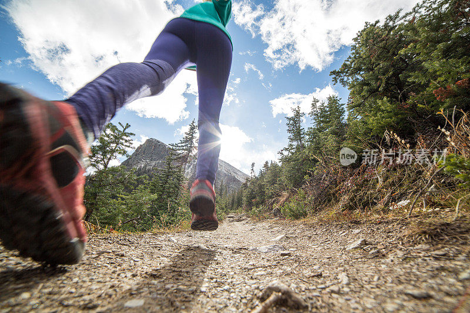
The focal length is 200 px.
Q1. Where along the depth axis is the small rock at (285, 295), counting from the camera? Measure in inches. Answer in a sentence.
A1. In camera coordinates, the small rock at (285, 295) has a depth of 13.2 in.

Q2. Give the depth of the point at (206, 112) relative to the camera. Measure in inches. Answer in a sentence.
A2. The distance from the camera to the point at (206, 112) comes out to 28.7 in.

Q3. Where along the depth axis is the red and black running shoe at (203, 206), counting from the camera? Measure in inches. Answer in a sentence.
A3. From where the picture was taken, the red and black running shoe at (203, 206) is about 24.4 in away.

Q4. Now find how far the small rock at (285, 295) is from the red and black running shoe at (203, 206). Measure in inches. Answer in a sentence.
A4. A string stretched from the red and black running shoe at (203, 206) to the small rock at (285, 295) would measure 13.6 in.

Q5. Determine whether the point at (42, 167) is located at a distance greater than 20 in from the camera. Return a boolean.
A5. False

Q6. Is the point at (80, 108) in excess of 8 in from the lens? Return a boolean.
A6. True

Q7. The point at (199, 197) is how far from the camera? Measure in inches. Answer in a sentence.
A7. From the lens, the point at (199, 197) is about 24.2 in away.

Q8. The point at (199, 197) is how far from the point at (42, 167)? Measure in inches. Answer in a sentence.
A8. The distance separating the point at (42, 167) and the point at (199, 197) is roughly 14.5 in.

